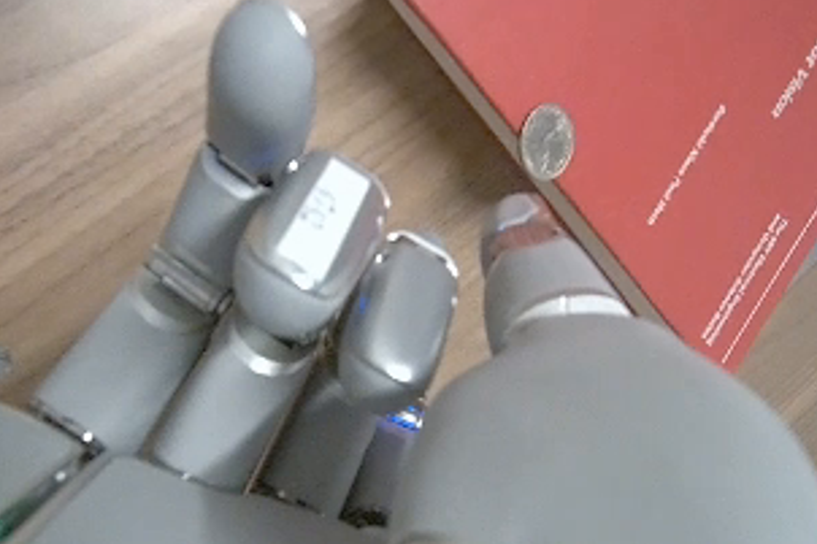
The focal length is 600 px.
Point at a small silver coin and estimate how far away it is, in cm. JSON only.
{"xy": [547, 136], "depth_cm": 20.8}
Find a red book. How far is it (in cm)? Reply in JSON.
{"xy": [666, 52], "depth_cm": 22.4}
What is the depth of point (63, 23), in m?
0.173
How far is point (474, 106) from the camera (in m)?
0.221
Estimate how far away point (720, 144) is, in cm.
24.8
